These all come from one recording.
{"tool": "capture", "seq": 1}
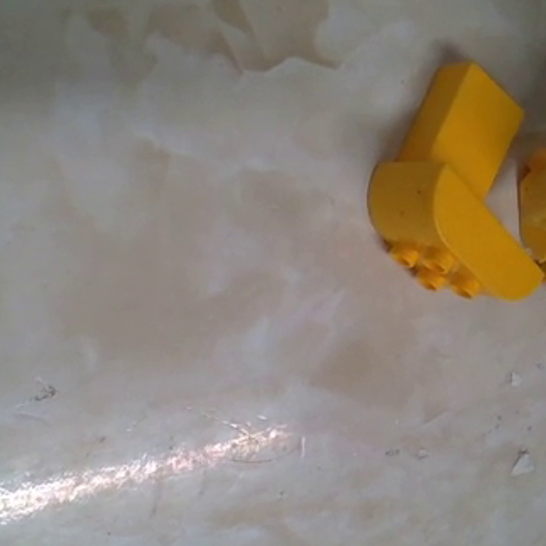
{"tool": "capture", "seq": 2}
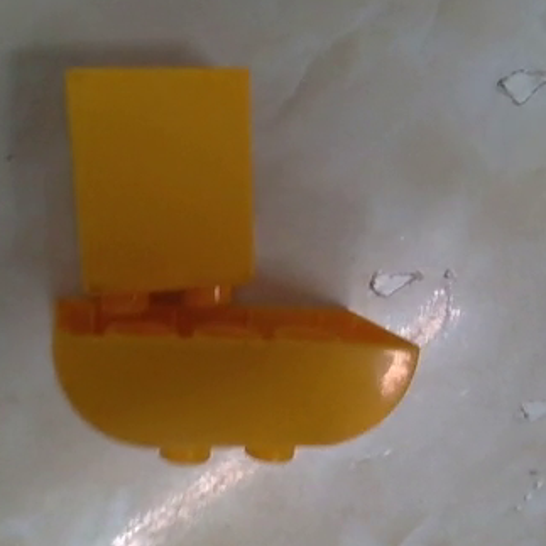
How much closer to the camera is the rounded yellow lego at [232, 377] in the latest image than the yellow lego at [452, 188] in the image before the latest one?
9.2 cm
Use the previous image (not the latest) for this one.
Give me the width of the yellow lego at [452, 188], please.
3.3 cm
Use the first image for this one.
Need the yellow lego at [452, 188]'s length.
5.9 cm
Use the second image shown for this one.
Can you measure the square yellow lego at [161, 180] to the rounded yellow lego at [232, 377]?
3.6 cm
